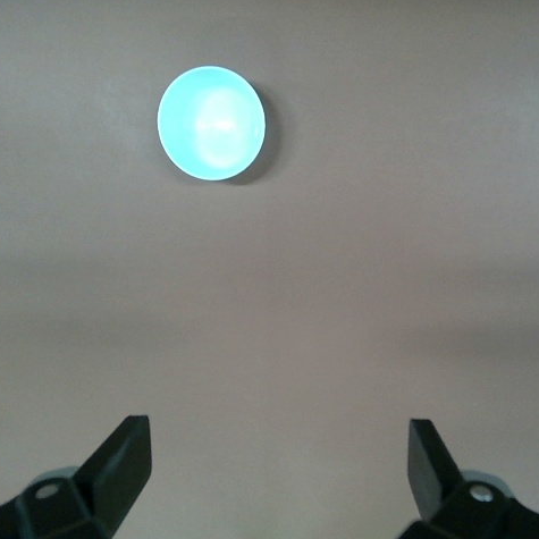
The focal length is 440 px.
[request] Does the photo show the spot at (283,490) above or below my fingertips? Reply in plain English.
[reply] In the photo, the spot at (283,490) is below the fingertips.
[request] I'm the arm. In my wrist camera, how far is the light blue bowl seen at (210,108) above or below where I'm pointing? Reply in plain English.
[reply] I'd say 0.205 metres up.
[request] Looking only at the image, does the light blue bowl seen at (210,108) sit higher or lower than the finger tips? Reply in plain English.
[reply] In the image, the light blue bowl seen at (210,108) appears higher than the finger tips.
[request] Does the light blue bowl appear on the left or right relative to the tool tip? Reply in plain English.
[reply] Hmm, left.
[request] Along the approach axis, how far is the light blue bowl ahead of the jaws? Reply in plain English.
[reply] That'd be 0.374 metres.
